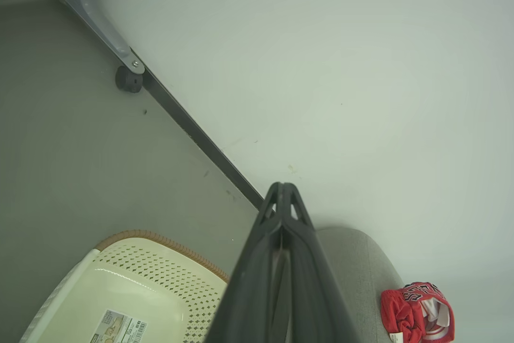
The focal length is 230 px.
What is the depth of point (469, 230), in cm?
71.6
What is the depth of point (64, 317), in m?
0.334
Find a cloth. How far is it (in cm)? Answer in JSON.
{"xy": [416, 308], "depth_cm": 51.7}
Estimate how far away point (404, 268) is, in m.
0.909
